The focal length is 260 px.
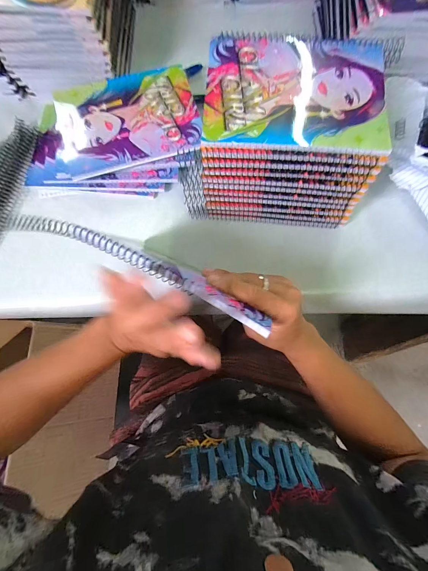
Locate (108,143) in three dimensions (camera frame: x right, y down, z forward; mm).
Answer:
(-149, -200, 364)

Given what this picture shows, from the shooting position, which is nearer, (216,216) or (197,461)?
(197,461)

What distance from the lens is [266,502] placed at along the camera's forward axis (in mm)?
215

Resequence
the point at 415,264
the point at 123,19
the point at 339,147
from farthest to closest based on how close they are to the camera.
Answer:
the point at 123,19 > the point at 415,264 > the point at 339,147

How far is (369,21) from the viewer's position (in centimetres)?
32.4

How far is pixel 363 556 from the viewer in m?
0.172

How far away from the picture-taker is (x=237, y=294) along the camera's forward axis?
0.741 feet

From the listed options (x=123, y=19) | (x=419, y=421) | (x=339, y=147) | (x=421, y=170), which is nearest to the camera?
(x=339, y=147)

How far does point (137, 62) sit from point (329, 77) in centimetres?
42.3

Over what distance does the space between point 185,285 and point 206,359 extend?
2.59 inches

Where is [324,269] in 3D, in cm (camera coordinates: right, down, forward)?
(15.5, -2.3, 36.1)

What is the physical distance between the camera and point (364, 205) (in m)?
0.379

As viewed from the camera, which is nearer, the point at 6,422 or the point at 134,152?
the point at 6,422

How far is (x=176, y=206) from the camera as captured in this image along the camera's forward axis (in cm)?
38.8

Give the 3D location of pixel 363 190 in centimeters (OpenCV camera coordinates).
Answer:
(17.8, -11.3, 30.7)

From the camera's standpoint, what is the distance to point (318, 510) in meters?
0.205

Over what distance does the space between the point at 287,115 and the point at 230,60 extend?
0.097m

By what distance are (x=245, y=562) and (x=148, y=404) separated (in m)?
0.285

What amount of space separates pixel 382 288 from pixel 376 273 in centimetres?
2.4

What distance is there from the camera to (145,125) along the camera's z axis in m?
0.374

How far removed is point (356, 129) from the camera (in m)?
0.270

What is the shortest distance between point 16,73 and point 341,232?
0.542 metres
